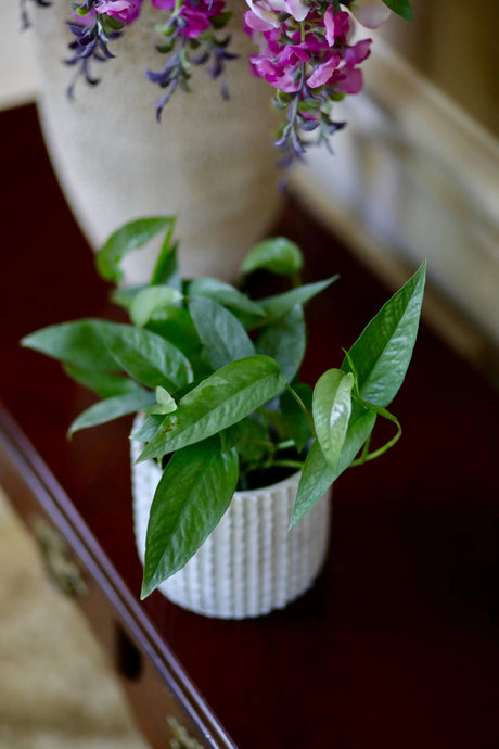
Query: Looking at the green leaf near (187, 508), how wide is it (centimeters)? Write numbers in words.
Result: four centimetres
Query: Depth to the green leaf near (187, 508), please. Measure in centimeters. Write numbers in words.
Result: seventy-six centimetres
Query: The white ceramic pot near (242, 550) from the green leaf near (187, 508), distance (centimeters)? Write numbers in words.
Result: nine centimetres
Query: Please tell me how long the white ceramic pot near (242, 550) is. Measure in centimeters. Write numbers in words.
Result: eleven centimetres
